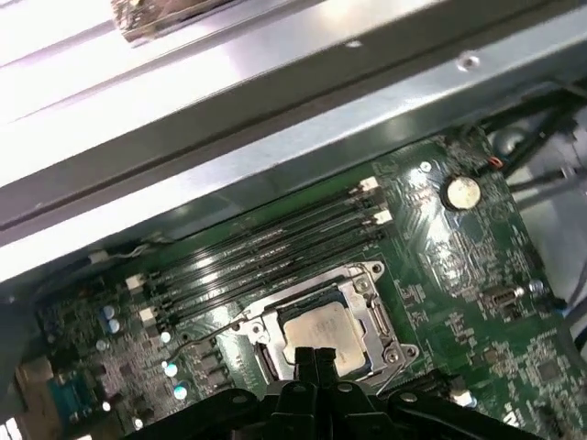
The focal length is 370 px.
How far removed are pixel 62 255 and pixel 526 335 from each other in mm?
251

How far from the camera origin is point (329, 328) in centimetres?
21.7

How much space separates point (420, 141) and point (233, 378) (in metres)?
0.187

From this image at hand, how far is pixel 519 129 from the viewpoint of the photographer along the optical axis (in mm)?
240

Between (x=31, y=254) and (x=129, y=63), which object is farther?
(x=129, y=63)

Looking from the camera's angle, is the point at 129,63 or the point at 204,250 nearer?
the point at 204,250

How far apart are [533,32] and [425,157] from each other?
15.2cm

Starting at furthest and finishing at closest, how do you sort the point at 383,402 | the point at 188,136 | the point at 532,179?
the point at 532,179 > the point at 383,402 > the point at 188,136

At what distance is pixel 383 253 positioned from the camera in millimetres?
225

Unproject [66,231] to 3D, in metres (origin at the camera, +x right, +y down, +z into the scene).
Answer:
(-0.048, 0.002, 0.078)

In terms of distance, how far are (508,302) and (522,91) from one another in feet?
0.410

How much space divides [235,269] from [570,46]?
186 millimetres

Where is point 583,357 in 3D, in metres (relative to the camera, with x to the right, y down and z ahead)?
(0.192, 0.087, 0.236)

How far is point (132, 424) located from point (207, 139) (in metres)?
0.220

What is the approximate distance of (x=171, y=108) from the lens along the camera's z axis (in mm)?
255

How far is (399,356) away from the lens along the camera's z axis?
21.9 cm

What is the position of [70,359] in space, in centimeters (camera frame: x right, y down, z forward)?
(-13.4, 8.2, 21.8)

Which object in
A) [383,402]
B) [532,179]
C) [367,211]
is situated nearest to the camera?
[383,402]

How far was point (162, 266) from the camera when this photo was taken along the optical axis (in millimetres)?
224

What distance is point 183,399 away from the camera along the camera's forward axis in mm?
223

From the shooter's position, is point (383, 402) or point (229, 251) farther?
point (229, 251)

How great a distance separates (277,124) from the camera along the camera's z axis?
0.077m

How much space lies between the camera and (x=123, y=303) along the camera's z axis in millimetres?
226
